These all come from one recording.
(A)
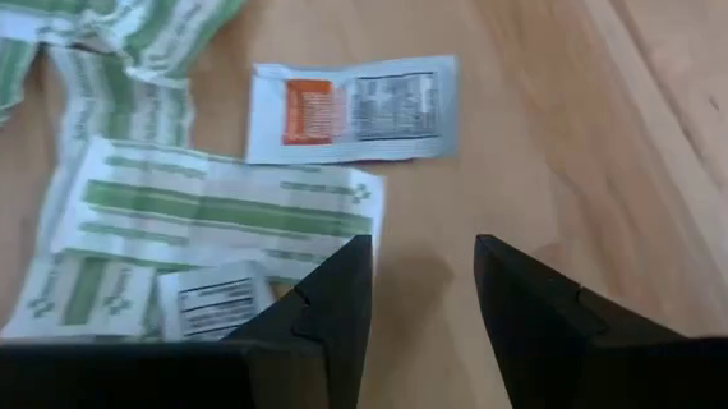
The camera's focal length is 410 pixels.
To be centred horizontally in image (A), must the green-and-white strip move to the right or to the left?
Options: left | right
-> right
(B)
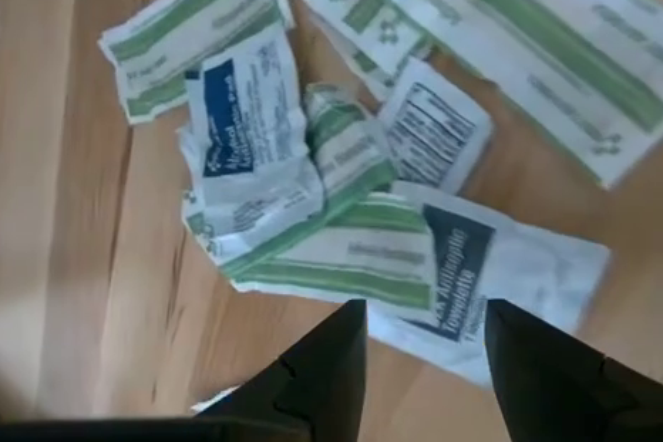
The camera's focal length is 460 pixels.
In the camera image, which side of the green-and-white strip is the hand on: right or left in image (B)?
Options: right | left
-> left
